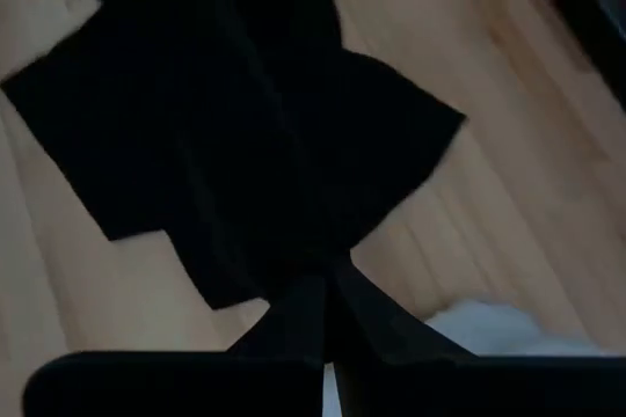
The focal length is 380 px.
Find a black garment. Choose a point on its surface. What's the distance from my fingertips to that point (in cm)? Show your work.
Where the fingertips would meet: at (324, 274), depth: about 10.9 cm
Black garment: at (232, 134), depth: about 33.1 cm
Forward = object depth - fingertip depth = 33.1 - 10.9 = 22.2 cm
Right of the fingertips: about -5.9 cm
Down from the fingertips: about -8.5 cm
Straight-line distance = sqrt(forward^2 + right^2 + down^2) = sqrt(22.2^2 + (-5.9)^2 + (-8.5)^2) = 24.5 cm
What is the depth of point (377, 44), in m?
0.347
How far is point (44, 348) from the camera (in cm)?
30.3
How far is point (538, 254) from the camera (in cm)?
31.0
